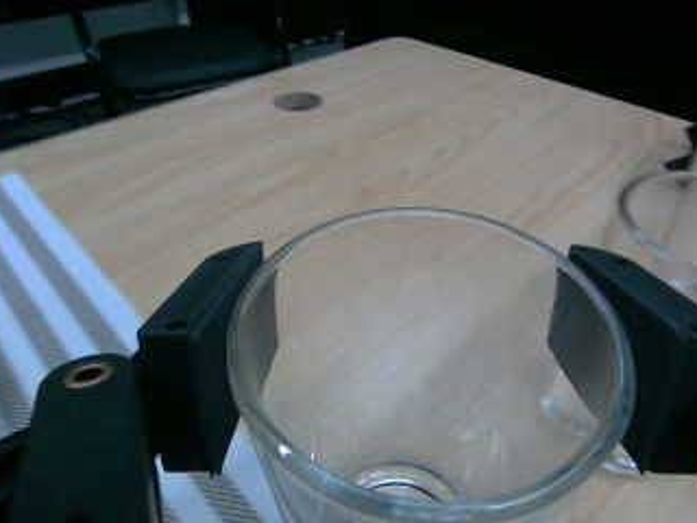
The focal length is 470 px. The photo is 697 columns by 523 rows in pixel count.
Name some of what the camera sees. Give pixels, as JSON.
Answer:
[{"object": "glass", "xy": [421, 360]}]

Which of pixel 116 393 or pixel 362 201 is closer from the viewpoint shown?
pixel 116 393

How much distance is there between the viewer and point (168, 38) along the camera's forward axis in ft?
3.783

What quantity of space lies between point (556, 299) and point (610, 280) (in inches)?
0.40

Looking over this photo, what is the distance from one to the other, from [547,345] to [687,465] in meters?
0.029

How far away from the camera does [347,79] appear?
1.697ft

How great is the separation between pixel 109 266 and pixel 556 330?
0.897 feet

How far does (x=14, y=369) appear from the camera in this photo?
23.6cm

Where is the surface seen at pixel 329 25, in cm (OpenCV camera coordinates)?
(-8.6, -112.2, 224.4)

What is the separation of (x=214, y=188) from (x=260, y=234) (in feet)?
0.229

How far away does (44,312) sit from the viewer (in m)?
0.264

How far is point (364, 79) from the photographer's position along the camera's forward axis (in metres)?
0.517

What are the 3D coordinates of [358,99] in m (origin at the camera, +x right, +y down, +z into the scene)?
(0.010, -0.164, 0.477)

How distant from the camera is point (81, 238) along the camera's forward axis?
1.027ft

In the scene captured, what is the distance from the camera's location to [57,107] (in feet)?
5.525

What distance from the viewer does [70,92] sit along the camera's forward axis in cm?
167.2

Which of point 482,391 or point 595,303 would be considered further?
point 482,391

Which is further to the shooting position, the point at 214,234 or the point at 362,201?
the point at 362,201
